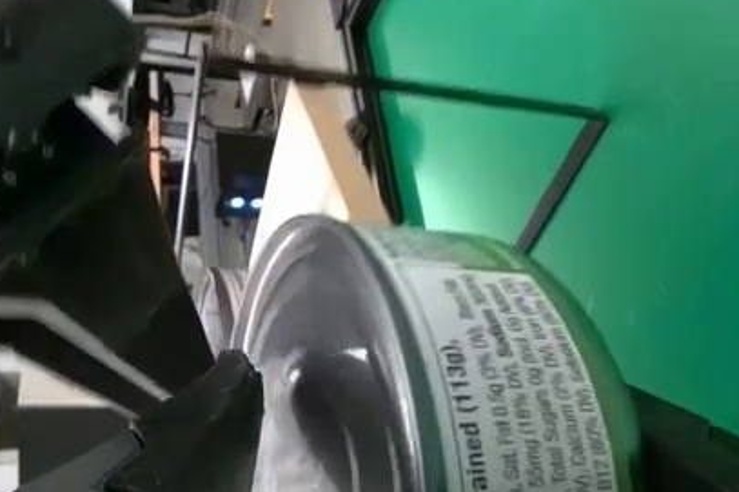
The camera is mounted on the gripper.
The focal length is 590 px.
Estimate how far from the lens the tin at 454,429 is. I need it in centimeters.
7
